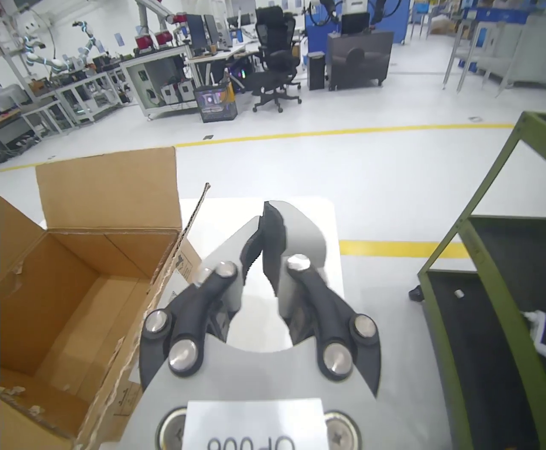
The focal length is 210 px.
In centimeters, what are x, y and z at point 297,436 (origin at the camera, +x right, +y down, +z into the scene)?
(0.7, 4.9, 4.4)

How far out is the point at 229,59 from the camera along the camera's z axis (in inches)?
123.90

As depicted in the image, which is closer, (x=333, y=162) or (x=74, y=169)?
(x=74, y=169)

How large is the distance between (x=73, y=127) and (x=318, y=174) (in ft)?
16.32

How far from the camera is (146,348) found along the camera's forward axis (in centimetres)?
6.3

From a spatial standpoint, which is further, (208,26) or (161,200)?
(208,26)

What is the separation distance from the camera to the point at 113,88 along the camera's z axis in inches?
157.50

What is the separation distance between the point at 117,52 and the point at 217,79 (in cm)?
349.5

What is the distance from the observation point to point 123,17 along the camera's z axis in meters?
3.96

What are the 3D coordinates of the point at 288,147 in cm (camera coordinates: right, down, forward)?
(23.1, -72.7, 204.6)

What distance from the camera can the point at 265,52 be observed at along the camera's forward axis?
2654 mm

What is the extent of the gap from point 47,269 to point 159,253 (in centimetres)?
23.7

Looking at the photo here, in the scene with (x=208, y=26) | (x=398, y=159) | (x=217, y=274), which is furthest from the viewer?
(x=208, y=26)

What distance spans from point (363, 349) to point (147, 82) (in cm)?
415.3

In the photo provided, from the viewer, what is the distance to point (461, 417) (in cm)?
50.7

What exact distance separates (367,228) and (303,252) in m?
1.32

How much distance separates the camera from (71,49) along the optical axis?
3950mm

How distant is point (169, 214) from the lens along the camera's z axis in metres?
0.30

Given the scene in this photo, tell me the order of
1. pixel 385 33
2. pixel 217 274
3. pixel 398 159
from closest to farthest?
pixel 217 274
pixel 398 159
pixel 385 33

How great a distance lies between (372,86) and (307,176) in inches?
95.91

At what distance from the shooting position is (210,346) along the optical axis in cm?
6.2

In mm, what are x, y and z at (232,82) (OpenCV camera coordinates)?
(-522, -2183, 3154)

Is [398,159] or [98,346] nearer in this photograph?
[98,346]
